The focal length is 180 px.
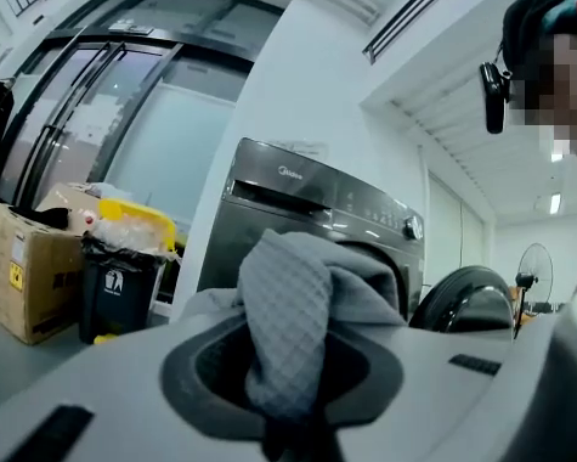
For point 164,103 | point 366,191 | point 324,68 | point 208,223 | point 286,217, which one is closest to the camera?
point 286,217

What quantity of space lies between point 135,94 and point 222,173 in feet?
4.311

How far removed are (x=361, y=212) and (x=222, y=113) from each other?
171.9 centimetres

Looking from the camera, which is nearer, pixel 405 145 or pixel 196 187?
pixel 196 187

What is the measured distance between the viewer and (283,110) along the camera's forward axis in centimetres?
130.6

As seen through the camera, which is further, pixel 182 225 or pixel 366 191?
pixel 182 225

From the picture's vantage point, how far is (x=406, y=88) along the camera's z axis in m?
1.339

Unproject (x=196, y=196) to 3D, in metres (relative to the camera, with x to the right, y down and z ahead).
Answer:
(-0.752, -0.277, 1.362)

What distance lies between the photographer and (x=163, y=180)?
1.267 metres

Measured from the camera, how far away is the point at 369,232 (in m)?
0.385

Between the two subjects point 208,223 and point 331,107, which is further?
point 331,107

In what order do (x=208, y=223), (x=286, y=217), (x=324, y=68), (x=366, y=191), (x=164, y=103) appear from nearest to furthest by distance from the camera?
1. (x=286, y=217)
2. (x=366, y=191)
3. (x=208, y=223)
4. (x=164, y=103)
5. (x=324, y=68)

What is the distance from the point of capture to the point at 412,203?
1.873m

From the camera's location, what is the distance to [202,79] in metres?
1.422

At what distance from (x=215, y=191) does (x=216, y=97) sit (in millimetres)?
1174

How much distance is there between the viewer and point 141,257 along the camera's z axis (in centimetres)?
62.3

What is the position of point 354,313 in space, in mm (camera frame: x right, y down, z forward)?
(35, 44, 92)

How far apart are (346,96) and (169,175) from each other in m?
1.902

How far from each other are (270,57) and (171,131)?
1168 mm

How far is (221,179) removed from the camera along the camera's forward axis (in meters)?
1.088

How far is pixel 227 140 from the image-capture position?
1115 mm

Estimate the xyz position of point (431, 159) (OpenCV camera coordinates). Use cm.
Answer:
(213.3, -100.1, 222.2)

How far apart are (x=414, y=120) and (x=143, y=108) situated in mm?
3156
